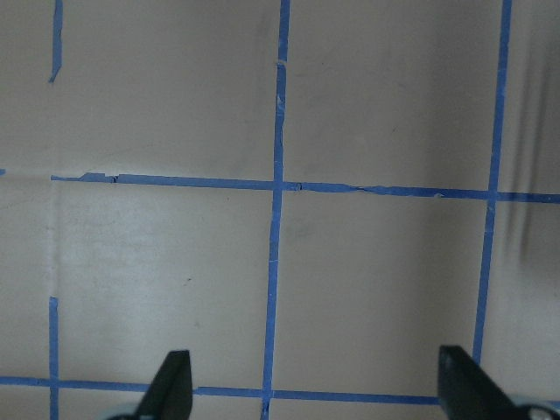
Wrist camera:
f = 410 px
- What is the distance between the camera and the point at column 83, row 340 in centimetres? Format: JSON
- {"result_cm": 46.1}
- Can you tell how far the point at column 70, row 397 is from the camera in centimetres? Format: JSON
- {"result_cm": 46.6}
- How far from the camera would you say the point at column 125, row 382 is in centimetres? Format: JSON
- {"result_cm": 46.5}
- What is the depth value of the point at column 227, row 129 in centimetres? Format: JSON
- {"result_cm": 44.1}
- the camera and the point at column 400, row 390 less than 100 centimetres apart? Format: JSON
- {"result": true}
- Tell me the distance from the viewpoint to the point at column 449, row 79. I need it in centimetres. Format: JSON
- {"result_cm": 43.6}
